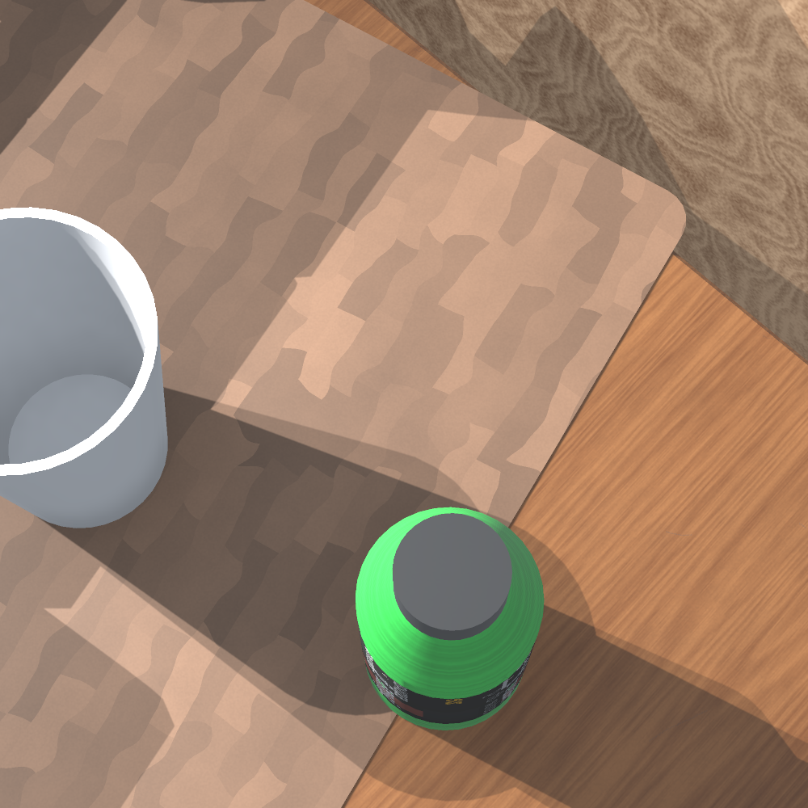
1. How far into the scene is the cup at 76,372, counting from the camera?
Around 537 millimeters.
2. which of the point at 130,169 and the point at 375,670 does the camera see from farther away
The point at 130,169.
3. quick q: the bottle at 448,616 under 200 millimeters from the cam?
No.
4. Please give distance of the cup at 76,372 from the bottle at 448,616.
Around 184 millimeters.
